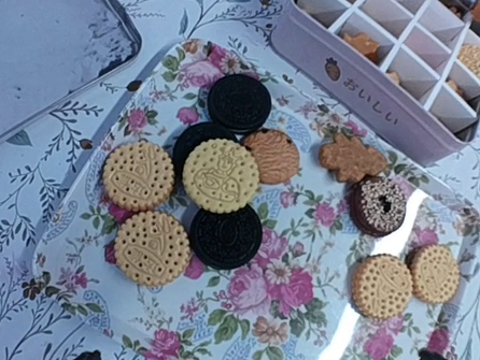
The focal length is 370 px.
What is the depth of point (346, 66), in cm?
25.4
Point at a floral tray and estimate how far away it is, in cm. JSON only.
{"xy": [269, 331], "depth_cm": 23.3}
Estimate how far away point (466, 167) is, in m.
0.31
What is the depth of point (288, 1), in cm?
23.7
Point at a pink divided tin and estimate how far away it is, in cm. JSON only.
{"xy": [394, 0], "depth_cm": 27.0}
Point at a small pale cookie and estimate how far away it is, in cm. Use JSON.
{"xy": [274, 150], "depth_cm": 25.6}
